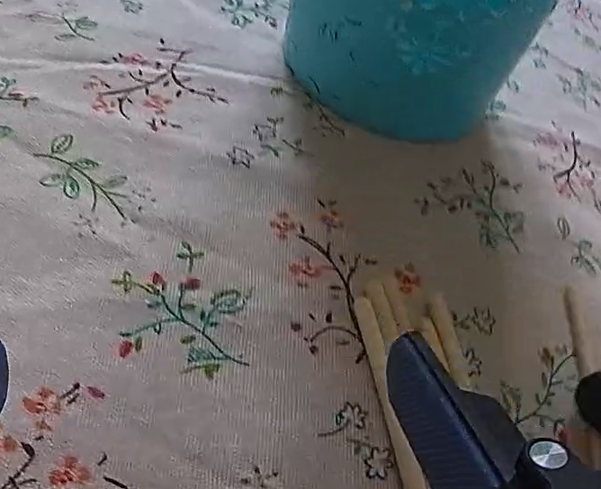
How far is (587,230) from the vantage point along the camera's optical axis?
224 mm

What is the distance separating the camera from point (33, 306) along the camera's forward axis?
0.461ft

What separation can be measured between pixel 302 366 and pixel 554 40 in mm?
303

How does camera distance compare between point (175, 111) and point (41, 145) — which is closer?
point (41, 145)

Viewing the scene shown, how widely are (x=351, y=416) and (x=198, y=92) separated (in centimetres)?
13.7

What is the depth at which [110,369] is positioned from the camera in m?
0.137

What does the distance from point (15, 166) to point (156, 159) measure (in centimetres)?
4.9

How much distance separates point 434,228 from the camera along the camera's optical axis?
0.661 feet

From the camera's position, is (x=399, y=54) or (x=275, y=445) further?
(x=399, y=54)

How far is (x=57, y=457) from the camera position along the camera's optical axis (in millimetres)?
119

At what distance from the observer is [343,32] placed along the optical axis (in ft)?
0.650

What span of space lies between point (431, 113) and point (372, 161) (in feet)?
0.106

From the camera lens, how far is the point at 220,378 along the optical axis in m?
0.146

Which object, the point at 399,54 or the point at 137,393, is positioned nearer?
the point at 137,393

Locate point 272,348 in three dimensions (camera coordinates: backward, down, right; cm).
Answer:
(-15.5, 2.9, -0.7)

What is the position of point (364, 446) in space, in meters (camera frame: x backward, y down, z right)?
(-0.144, 0.055, 0.019)

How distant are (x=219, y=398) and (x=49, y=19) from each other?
0.607 feet

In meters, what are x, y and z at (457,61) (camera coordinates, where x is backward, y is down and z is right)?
(-0.193, -0.066, 0.060)

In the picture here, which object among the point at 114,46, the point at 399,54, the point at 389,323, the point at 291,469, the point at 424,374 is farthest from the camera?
the point at 114,46

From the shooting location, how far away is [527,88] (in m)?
0.284

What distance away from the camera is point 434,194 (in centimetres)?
21.2

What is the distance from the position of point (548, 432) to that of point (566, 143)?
0.159 meters

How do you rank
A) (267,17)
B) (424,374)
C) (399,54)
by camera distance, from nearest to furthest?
(424,374) → (399,54) → (267,17)
